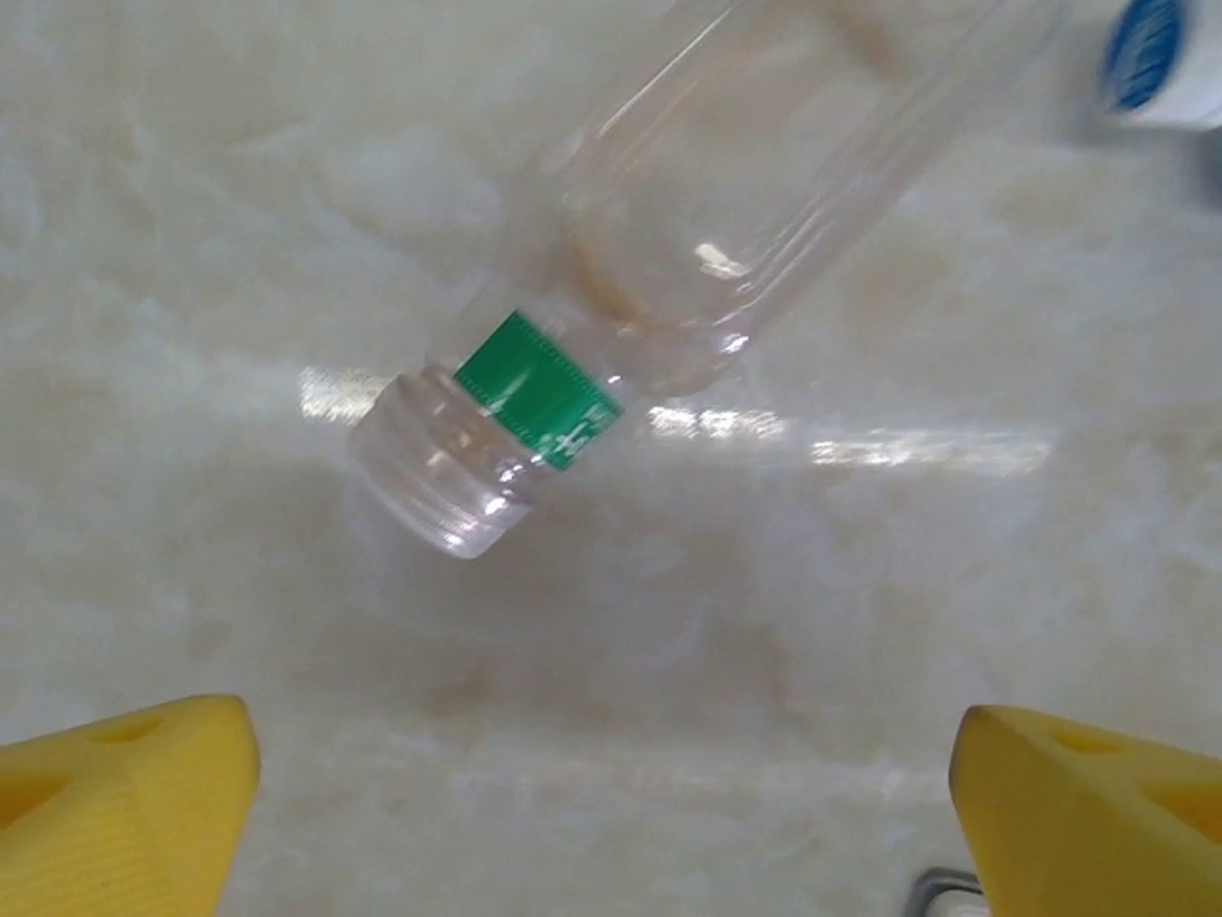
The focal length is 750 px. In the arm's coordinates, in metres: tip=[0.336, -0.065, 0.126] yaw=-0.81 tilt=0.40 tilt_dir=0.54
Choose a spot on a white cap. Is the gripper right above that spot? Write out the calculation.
White cap: pixel (1165, 48)
Going straight down, the gripper lands at: (567, 567)
Gap right in the image ≈ 0.123 m
Gap up in the image ≈ 0.118 m
Image right, in the arm's axes = (cos(yaw), sin(yaw)) = (cos(-0.81), sin(-0.81)) = (0.689, -0.724)
Image up, in the arm's axes = (-sin(yaw), cos(yaw)) = (0.724, 0.689)
Move = gap right × image right + gap up × image up = 0.123 × (0.689, -0.724) + 0.118 × (0.724, 0.689) = (0.170, -0.008) m
Target = tip + move = (0.336, -0.065) + (0.170, -0.008) = (0.506, -0.073) m
Distance to move = √(0.170² + (-0.008)²) = 0.170 m
Lined up (within 0.02 m)? 0.170 ≥ 0.02, so no
